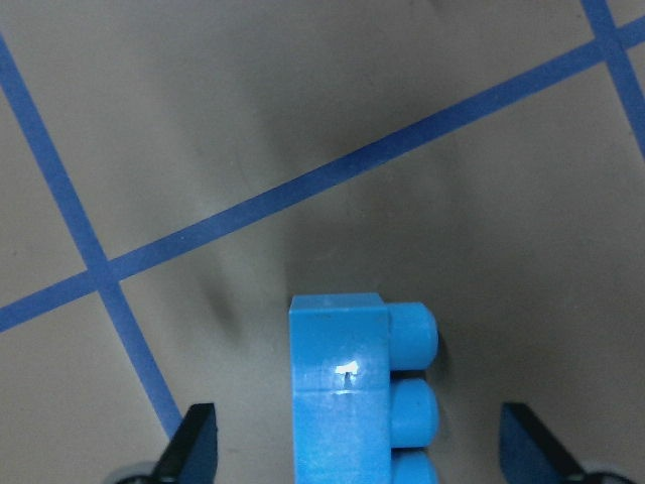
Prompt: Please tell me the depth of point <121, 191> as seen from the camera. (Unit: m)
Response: Point <121, 191> has a depth from the camera of 0.189 metres.

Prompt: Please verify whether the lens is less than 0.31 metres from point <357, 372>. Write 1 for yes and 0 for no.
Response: 1

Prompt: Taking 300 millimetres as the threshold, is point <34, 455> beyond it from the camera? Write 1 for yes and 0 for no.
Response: 0

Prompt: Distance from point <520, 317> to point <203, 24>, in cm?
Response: Between point <203, 24> and point <520, 317>, the distance is 17.6 centimetres.

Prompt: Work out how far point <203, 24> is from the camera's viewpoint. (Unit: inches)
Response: The depth of point <203, 24> is 7.3 inches.

